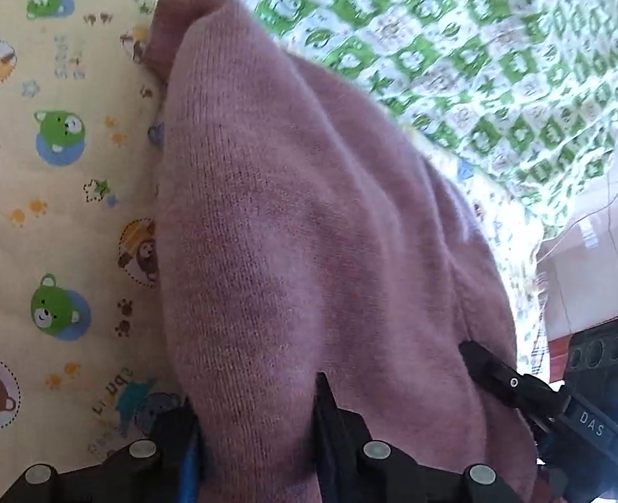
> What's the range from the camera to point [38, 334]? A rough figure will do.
11 cm
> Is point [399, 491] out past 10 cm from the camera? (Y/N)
N
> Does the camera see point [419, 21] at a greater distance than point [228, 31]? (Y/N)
Y
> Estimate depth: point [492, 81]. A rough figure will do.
35 cm
